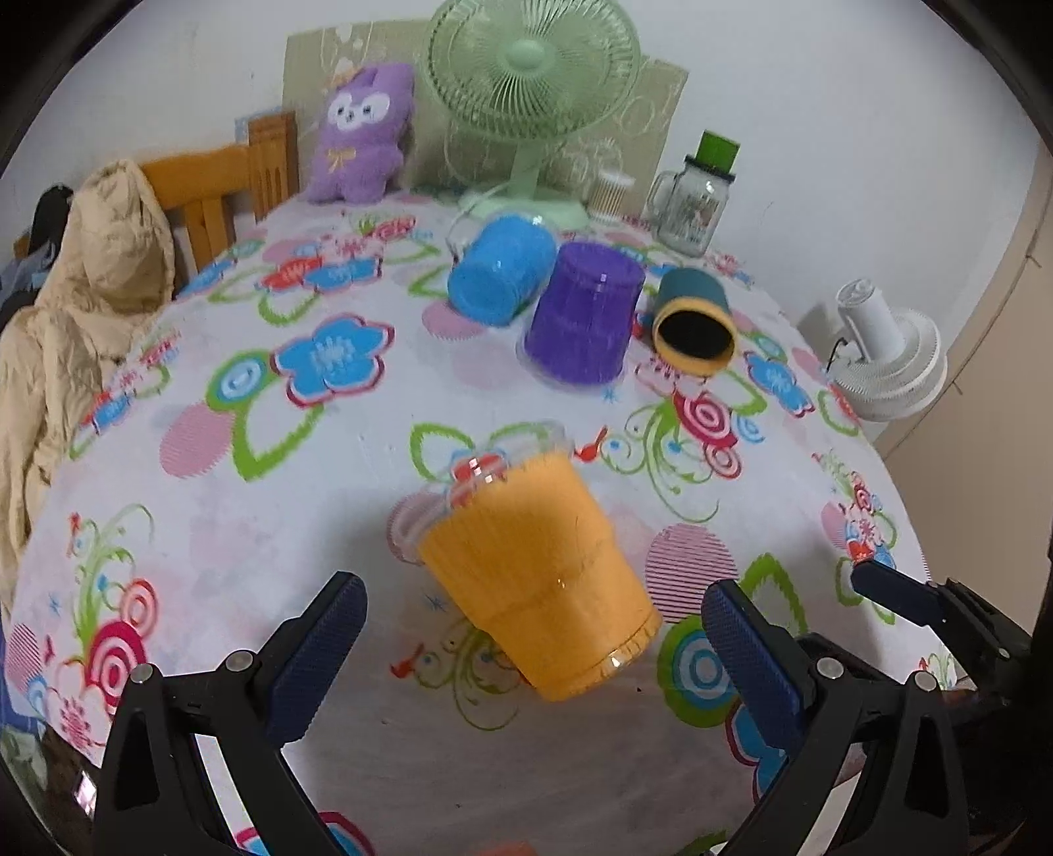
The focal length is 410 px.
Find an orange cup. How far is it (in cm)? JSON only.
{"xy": [540, 573], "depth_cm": 11.5}
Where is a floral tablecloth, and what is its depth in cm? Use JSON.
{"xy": [264, 514], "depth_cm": 16.6}
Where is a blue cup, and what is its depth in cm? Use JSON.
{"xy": [501, 270], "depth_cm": 24.6}
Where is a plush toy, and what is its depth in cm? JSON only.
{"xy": [362, 132], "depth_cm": 35.4}
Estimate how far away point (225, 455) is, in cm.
17.9
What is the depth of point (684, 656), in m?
0.161
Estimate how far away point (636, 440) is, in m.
0.240
